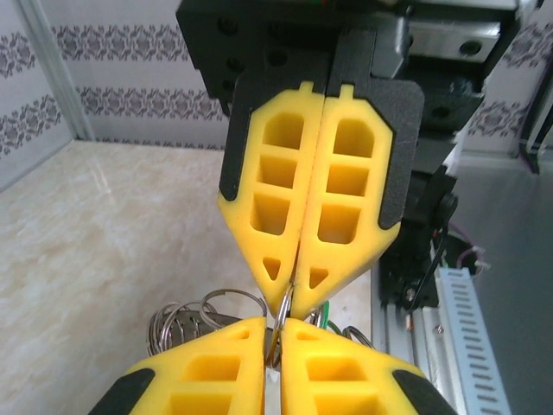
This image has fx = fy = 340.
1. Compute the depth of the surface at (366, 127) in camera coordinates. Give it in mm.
93 mm
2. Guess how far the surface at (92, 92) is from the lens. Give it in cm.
81.6 cm
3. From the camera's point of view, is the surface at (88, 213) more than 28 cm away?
yes
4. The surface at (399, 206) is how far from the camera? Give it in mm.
90 mm
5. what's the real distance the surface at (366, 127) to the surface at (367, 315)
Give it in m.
0.366 m
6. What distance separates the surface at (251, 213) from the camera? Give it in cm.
9.6 cm
